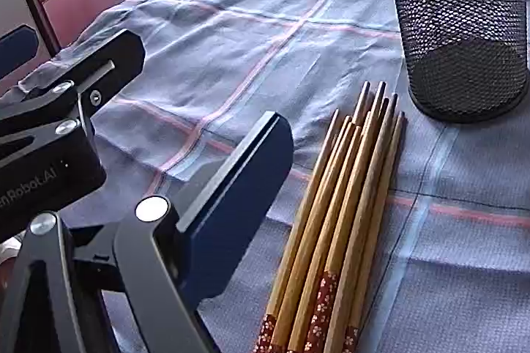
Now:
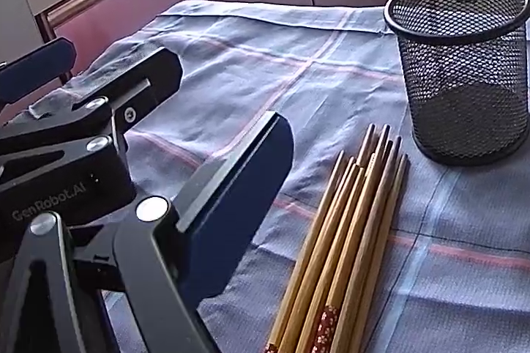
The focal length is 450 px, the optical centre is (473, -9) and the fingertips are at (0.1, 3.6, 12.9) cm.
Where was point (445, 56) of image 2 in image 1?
[442, 11]
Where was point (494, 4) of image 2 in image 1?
out of view
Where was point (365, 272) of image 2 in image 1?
[364, 235]
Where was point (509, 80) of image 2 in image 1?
[508, 36]
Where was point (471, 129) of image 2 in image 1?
[469, 84]
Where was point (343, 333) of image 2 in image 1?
[344, 300]
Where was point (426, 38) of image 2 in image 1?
out of view
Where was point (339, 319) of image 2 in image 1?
[338, 286]
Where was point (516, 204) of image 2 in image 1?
[518, 161]
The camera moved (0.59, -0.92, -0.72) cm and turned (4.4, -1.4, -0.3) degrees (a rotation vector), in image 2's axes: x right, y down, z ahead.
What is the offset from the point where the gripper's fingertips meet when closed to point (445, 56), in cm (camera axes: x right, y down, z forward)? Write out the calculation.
In image 1: (442, 11)
Lens distortion: too large to triangulate
Depth by eye ≈ 24.4 cm
Right of the camera = (x - centre x) · depth / focal length = (445 - 473) · 24.4 / 450 = -1.5 cm
Down from the camera = (y - centre y) · depth / focal length = (56 - (-9)) · 24.4 / 450 = 3.5 cm
From the fingertips = (right, down, depth) - fingertips = (-1.5, 3.5, 24.4) - (0.1, 3.6, 12.9) = (-1.6, -0.1, 11.5) cm
Between the fingers? no
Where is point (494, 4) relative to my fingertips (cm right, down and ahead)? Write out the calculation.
In image 1: out of view, so can't triangulate
Depth by eye ≈ 29.9 cm
Right of the camera = (x - centre x) · depth / focal length = (494 - 473) · 29.9 / 450 = 1.4 cm
Down from the camera = (y - centre y) · depth / focal length = (4 - (-9)) · 29.9 / 450 = 0.9 cm
From the fingertips = (right, down, depth) - fingertips = (1.4, 0.9, 29.9) - (0.1, 3.6, 12.9) = (1.3, -2.7, 17.0) cm
Between the fingers? no
